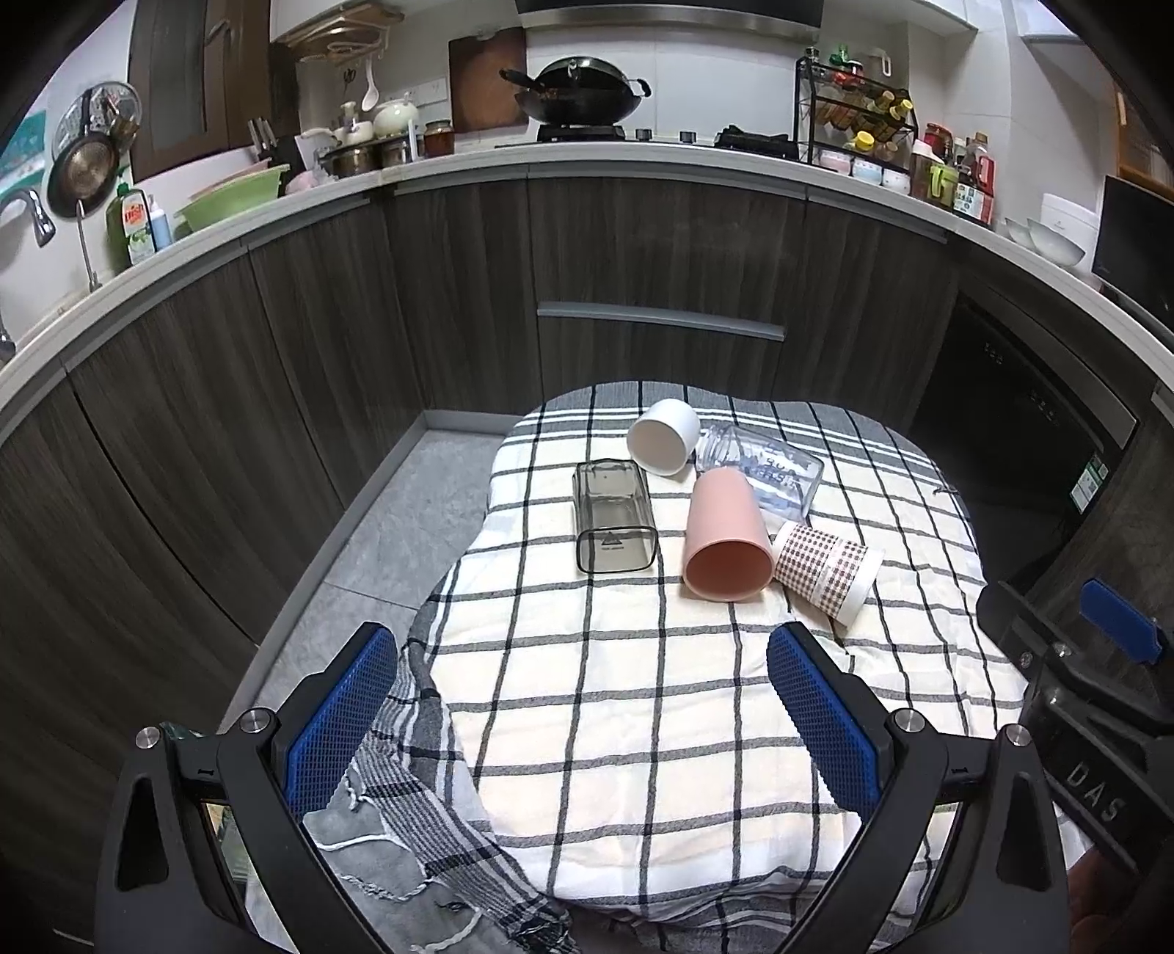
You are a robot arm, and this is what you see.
In the real world, how wide is the pink cup at 727,564? Tell me briefly. 6.6 cm, roughly.
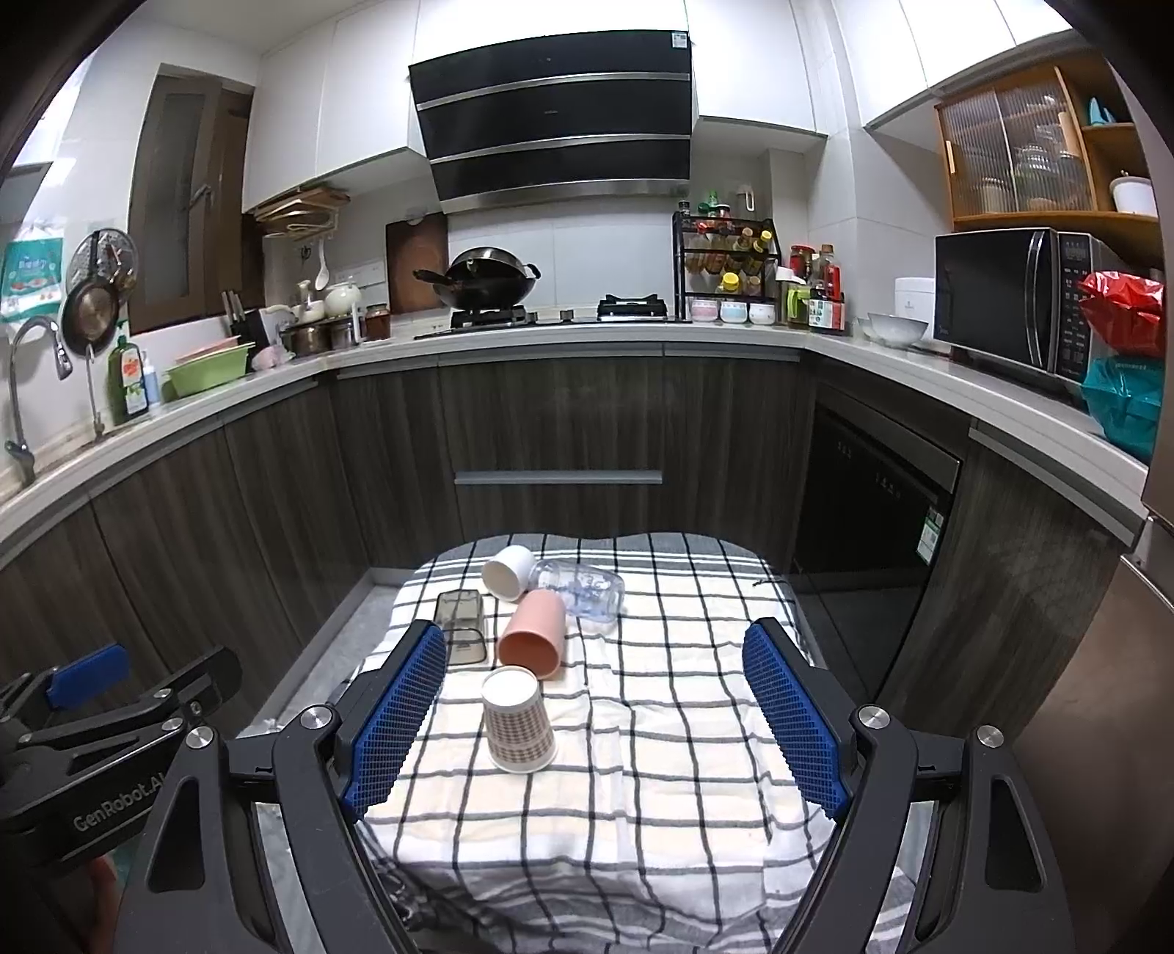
In the real world, how wide is the white cup at 507,571? Tell me briefly. 6.8 cm, roughly.
